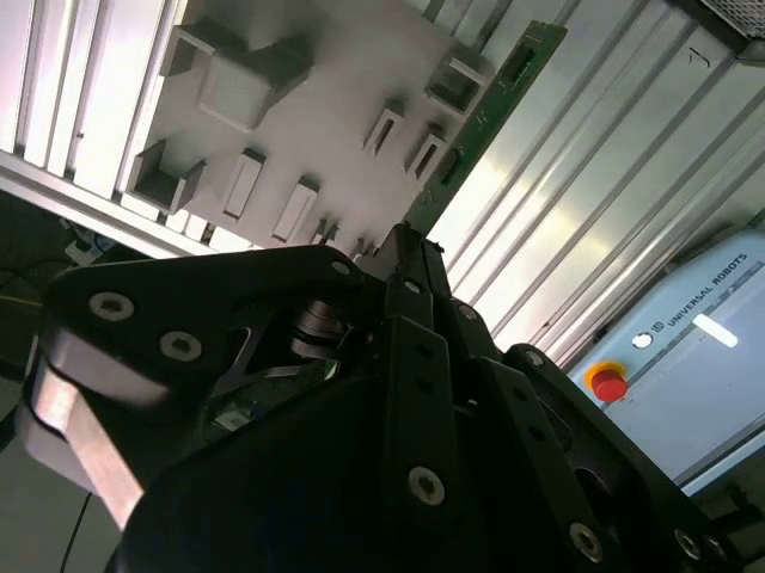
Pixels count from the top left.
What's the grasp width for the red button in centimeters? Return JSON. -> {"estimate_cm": 3}
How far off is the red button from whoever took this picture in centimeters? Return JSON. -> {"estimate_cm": 42}
